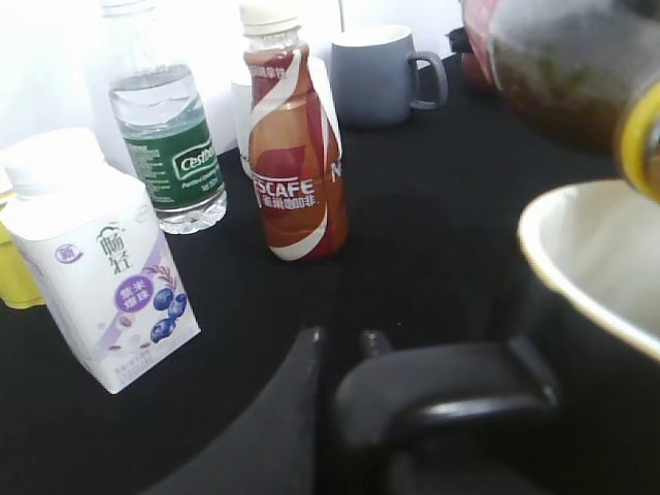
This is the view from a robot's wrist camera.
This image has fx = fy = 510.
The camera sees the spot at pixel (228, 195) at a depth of 426 mm.
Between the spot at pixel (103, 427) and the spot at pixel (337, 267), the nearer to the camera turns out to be the spot at pixel (103, 427).
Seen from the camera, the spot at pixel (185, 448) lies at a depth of 222 mm.
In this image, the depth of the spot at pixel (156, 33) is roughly 334 mm.
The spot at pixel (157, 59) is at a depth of 333 mm.
